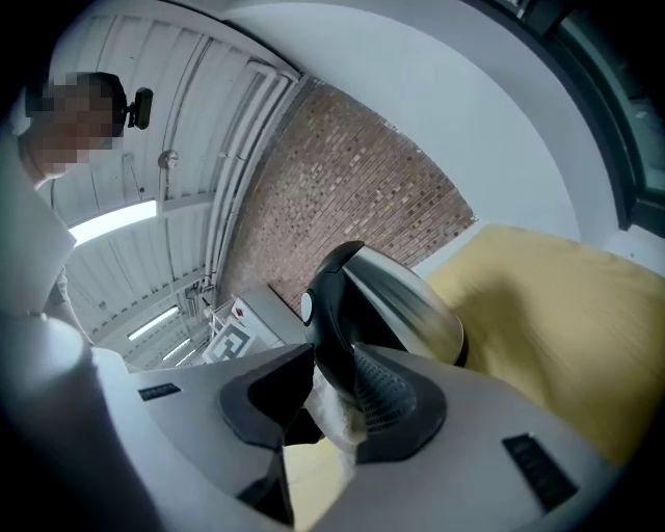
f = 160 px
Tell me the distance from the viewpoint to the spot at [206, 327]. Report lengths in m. It's about 5.007 metres away.
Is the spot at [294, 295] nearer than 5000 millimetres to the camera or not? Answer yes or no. yes
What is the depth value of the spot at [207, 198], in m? It's about 1.780 metres away.
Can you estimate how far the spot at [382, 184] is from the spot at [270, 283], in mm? Best guess: 2236 millimetres.
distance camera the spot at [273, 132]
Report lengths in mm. I'd estimate 1475 millimetres.
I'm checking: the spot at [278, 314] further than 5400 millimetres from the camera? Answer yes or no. no
